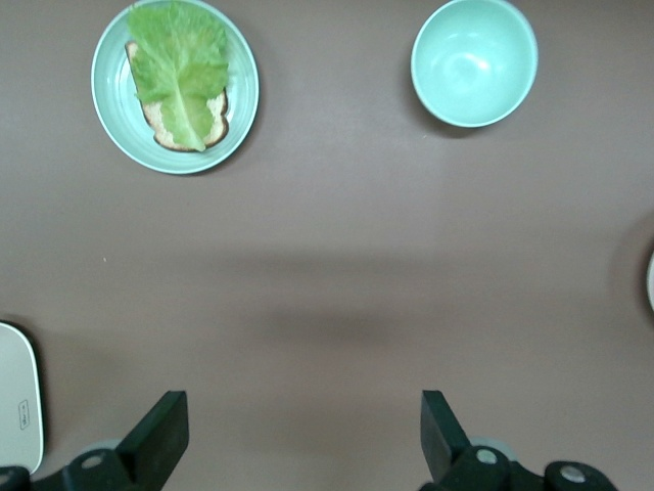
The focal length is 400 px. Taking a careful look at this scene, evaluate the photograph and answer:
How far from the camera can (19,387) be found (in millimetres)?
531

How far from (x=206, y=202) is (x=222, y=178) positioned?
3.6cm

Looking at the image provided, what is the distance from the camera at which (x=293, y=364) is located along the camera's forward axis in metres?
0.541

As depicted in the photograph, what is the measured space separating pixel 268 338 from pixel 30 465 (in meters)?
0.375

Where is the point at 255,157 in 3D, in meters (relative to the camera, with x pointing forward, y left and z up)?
(0.498, 0.093, 0.117)

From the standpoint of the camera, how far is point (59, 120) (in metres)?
0.496

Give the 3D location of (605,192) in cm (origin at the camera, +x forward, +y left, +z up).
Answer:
(49.5, -34.7, 7.2)

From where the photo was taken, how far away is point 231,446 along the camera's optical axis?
565 mm

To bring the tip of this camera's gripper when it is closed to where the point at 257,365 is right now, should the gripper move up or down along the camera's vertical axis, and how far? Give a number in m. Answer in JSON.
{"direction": "down", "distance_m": 0.097}

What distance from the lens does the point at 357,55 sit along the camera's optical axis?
0.475 metres

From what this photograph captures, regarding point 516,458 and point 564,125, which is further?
point 516,458

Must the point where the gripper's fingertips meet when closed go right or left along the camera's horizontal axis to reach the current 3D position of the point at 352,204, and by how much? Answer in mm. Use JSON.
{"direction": "right", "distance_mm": 38}

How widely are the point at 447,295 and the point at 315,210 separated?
0.205 metres

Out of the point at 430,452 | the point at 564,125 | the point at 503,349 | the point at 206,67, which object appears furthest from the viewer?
the point at 503,349

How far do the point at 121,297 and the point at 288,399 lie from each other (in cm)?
26.8

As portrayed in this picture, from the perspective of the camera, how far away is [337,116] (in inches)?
19.19

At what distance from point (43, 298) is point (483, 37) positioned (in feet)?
2.143

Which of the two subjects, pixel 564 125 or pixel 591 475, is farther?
pixel 564 125

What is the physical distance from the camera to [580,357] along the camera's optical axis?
0.531m

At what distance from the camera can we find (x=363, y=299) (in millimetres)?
523

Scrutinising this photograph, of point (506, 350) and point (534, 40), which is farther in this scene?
point (506, 350)

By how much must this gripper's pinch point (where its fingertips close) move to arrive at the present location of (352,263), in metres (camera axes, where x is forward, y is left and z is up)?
(0.352, -0.039, 0.045)

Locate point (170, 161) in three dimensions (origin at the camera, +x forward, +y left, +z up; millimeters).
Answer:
(490, 199, 110)

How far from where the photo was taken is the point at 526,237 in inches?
19.94

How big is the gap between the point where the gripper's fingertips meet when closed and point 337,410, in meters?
0.420

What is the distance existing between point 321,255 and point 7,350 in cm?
43.9

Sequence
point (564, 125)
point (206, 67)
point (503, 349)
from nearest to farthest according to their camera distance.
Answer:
1. point (206, 67)
2. point (564, 125)
3. point (503, 349)
